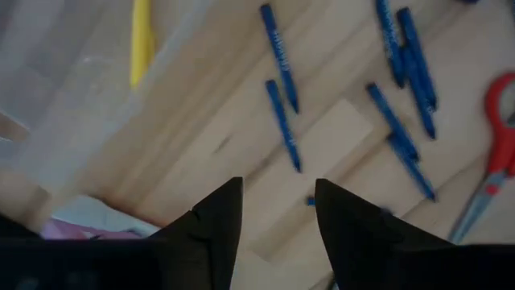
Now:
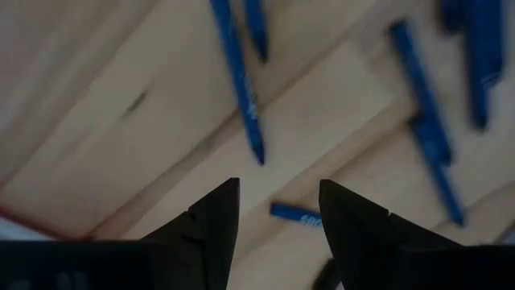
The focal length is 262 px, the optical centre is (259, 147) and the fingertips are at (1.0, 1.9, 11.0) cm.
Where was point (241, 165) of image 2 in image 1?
[287, 175]
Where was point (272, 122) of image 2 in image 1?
[304, 147]
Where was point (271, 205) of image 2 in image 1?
[307, 199]
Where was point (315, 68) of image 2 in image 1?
[327, 114]
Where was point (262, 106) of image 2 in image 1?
[298, 138]
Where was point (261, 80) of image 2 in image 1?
[296, 123]
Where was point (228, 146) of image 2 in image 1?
[278, 164]
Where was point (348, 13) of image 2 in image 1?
[342, 83]
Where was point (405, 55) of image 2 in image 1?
[378, 102]
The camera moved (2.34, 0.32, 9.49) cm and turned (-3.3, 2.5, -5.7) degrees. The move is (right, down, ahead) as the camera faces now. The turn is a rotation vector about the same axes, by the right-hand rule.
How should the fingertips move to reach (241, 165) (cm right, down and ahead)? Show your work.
Same point in image 1: (287, 175)
Lens distortion: small
With the camera's turn undone = (287, 175) rotated by (3.3, -2.5, 5.7) degrees = (273, 162)
Disparity in x = 273 - 241 = 32 px
Pixels from centre = 273 - 259 = 14 px
Depth = (focal length × move right - pixels from centre × move ahead) / disparity = (262 × 2.34 - 14 × 9.49) / 32 = (613.08 - 132.86) / 32 = 480.22 / 32 = 15.0 cm
Right of the camera = (x - centre x) × depth / focal length = (241 - 259) × 15.0 / 262 = -1.0 cm
Down from the camera = (y - centre y) × depth / focal length = (165 - 147) × 15.0 / 262 = 1.0 cm
Offset = (right, down, depth) - fingertips = (-1.0, 1.0, 15.0) - (1.0, 1.9, 11.0) = (-2.0, -0.9, 4.0) cm
If I closed now, would that point be between the fingertips? no
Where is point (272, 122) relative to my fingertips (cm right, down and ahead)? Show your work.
Same point in image 1: (304, 147)
Lens distortion: small
With the camera's turn undone = (304, 147) rotated by (3.3, -2.5, 5.7) degrees = (293, 136)
Disparity in x = 293 - 272 = 21 px
Pixels from centre = 293 - 259 = 34 px
Depth = (focal length × move right - pixels from centre × move ahead) / disparity = (262 × 2.34 - 34 × 9.49) / 21 = (613.08 - 322.66) / 21 = 290.42 / 21 = 13.8 cm
Right of the camera = (x - centre x) × depth / focal length = (272 - 259) × 13.8 / 262 = 0.7 cm
Down from the camera = (y - centre y) × depth / focal length = (122 - 147) × 13.8 / 262 = -1.3 cm
Offset = (right, down, depth) - fingertips = (0.7, -1.3, 13.8) - (1.0, 1.9, 11.0) = (-0.3, -3.2, 2.8) cm
If I closed now, would that point be between the fingertips? no
